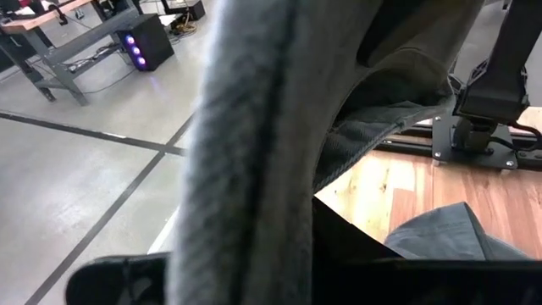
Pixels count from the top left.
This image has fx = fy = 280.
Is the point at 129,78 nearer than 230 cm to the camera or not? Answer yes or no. No
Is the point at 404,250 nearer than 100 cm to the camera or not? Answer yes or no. Yes
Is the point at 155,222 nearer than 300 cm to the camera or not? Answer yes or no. Yes
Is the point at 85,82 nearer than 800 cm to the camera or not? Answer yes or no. Yes
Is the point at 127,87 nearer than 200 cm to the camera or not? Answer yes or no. No
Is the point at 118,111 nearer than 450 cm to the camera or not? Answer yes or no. Yes
